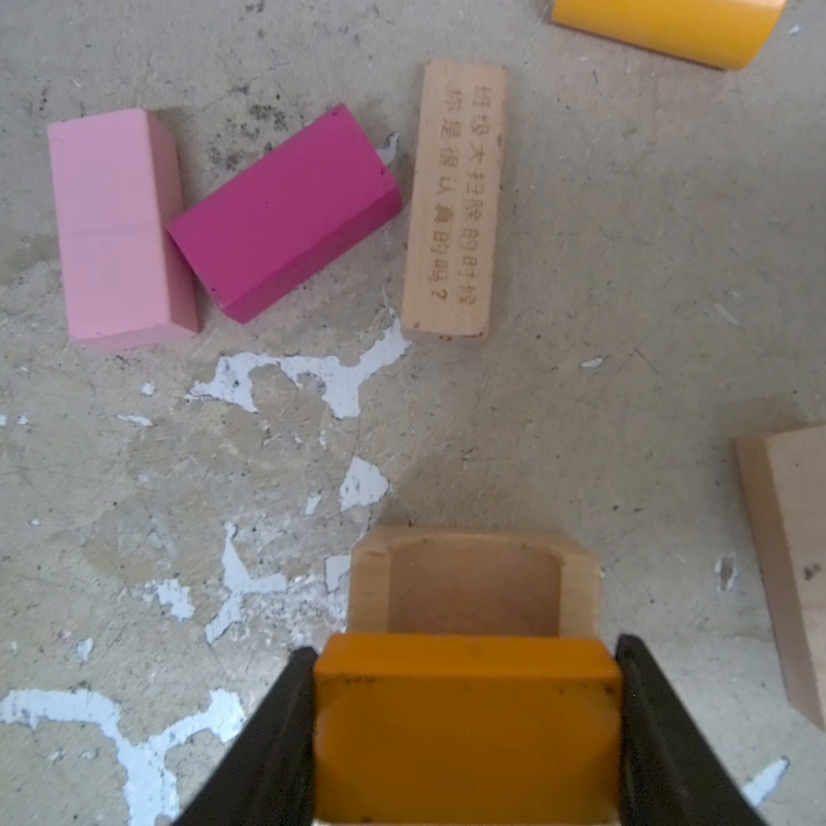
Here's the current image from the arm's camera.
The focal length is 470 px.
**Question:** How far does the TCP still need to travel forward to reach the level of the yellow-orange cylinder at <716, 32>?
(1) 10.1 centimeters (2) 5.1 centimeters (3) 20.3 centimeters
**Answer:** 1

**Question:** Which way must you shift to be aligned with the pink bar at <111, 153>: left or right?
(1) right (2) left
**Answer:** 2

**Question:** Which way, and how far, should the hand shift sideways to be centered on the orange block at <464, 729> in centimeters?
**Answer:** Right 0.3 centimeters

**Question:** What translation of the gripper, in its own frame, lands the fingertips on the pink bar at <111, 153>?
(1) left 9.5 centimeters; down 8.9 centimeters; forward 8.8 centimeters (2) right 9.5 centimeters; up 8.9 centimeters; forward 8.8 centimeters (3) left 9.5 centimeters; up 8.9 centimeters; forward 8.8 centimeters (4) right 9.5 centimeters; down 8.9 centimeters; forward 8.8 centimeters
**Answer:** 3

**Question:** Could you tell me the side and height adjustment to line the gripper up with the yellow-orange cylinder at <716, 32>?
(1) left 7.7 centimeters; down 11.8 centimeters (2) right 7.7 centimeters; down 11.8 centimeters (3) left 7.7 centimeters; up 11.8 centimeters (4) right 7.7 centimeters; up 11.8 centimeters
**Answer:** 4

